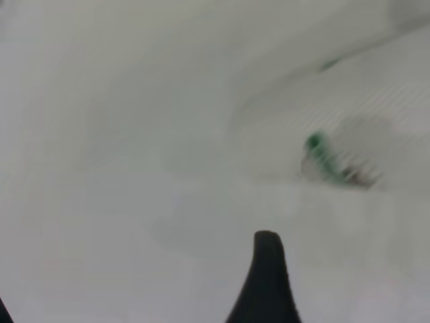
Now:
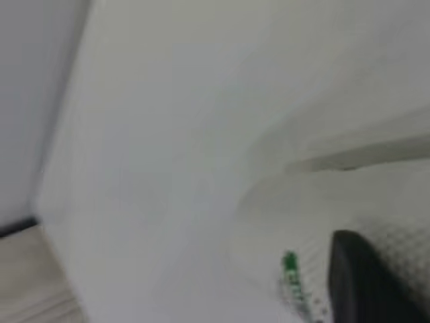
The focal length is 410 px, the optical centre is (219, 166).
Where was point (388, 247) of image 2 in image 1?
moved
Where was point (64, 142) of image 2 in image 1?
out of view
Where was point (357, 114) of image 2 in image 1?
[311, 47]
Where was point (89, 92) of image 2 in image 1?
[34, 11]
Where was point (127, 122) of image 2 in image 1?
[81, 45]
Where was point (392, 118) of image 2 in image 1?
[335, 52]
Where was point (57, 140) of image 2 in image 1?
out of view
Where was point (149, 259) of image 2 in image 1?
[86, 179]
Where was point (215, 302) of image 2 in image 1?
[158, 210]
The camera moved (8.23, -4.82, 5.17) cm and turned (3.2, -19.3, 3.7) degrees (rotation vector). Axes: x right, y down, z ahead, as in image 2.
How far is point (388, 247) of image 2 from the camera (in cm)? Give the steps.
In image 1: it moved, so can't triangulate
Depth ≈ 11.4 cm
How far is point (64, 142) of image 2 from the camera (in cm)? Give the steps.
In image 1: out of view, so can't triangulate
Depth ≈ 48.0 cm
